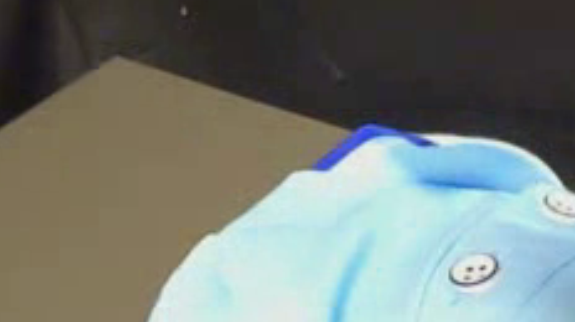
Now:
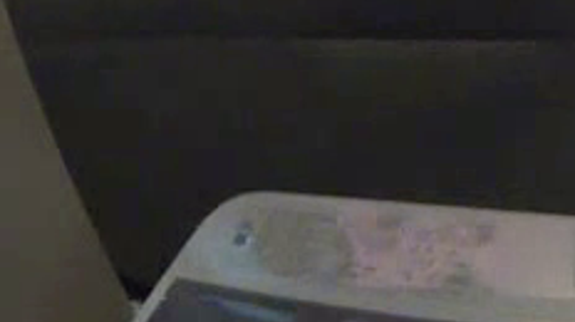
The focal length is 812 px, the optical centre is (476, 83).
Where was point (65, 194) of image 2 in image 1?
out of view
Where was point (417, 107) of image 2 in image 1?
out of view
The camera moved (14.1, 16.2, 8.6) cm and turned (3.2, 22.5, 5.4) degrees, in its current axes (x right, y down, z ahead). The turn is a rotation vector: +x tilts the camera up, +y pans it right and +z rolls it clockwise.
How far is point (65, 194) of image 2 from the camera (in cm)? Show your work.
Same point in image 1: out of view, so can't triangulate
Estimated depth ~ 35.7 cm
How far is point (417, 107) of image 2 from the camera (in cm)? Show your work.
Same point in image 1: out of view, so can't triangulate
Estimated depth ~ 79.6 cm
